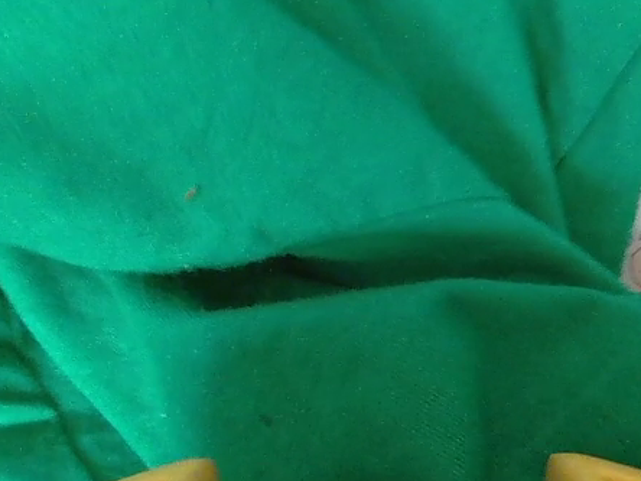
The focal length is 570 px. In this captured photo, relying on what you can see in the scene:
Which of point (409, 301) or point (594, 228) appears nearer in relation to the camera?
point (409, 301)

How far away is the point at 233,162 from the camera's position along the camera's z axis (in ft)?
0.329

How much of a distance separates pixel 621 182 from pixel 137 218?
101mm

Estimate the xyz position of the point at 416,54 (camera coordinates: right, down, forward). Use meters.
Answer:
(0.020, -0.039, 0.120)

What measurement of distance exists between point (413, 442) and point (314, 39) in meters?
0.074

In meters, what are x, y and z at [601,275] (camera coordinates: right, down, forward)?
(0.054, 0.007, 0.104)

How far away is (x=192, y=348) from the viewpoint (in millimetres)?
101

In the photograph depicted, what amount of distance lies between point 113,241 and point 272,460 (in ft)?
0.149

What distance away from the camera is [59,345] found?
12.1cm

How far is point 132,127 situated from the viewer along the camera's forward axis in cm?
10.1

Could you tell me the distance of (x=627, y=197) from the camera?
4.74 inches

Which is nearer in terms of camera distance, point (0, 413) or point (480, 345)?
point (480, 345)

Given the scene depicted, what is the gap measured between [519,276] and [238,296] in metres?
0.055

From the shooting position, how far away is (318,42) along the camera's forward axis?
10.6cm

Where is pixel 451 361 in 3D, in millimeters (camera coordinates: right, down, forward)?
(22, 20, 90)

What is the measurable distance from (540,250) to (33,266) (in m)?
0.103

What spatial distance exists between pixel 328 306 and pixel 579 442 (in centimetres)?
4.7

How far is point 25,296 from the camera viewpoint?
4.83 inches

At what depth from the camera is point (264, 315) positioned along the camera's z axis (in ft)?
0.323

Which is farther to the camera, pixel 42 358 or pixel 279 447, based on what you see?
pixel 42 358

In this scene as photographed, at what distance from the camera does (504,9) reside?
0.122 metres
